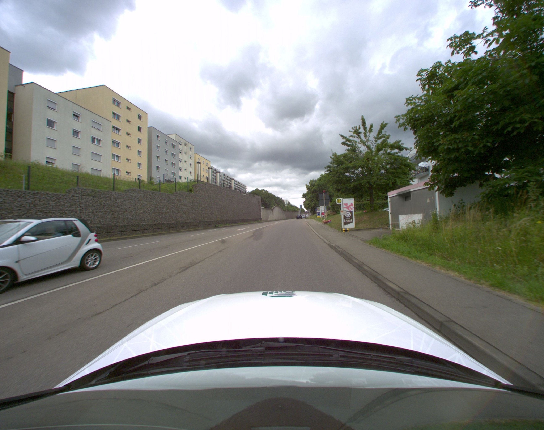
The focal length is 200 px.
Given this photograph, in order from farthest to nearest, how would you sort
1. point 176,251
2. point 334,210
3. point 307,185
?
point 307,185 > point 334,210 > point 176,251

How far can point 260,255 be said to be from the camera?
7442 mm

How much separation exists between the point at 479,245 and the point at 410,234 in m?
2.41

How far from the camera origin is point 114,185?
57.7 feet

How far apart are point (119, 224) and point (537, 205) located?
66.9ft

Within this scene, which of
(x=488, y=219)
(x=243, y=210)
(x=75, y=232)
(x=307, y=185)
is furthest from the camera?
(x=307, y=185)

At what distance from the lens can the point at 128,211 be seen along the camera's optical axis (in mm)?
15892

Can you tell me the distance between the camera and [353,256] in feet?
21.0

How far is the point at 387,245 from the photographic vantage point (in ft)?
25.3

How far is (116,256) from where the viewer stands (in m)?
7.77

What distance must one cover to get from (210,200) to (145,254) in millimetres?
21567

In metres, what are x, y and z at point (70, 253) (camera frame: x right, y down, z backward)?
(-5.37, 1.02, -5.33)

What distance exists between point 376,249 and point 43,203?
1663 cm

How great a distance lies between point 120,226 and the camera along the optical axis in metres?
14.9

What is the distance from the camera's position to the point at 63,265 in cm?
519

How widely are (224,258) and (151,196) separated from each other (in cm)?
1514

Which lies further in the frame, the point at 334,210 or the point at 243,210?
the point at 243,210

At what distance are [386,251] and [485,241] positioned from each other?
255 centimetres

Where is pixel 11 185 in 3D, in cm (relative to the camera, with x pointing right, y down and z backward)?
(-1429, -150, -1099)

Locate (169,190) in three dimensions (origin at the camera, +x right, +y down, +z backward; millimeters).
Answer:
(-12109, -2598, -23150)

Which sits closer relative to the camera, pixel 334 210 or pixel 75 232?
pixel 75 232

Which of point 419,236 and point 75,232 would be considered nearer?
point 75,232

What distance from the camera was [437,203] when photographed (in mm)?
9695
